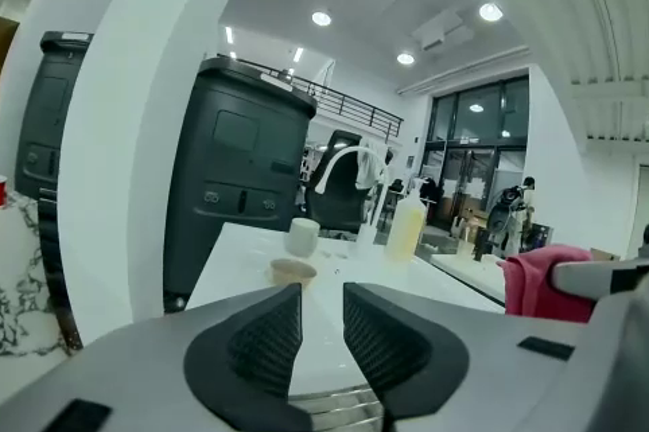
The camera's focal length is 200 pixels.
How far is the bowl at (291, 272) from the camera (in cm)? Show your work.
Physical span ≈ 11.0 cm
Edges: (270, 271), (315, 273)
Span in pixels = √((315 - 270)² + (273 - 271)²) = 45 px
Distance from the camera = focal length × physical span / span in pixels = 200 × 11.0 / 45 = 48.9 cm
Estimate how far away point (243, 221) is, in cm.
78.5
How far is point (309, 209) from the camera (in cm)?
120.2
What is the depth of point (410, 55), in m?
5.579
